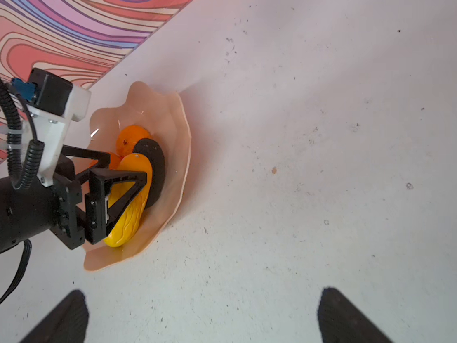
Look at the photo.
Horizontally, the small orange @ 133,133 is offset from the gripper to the left.
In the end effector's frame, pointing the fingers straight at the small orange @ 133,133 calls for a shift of 9.8 centimeters left and 8.9 centimeters down.
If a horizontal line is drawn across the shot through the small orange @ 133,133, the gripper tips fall below it.
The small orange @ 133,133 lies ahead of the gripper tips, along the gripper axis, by 32.6 centimeters.
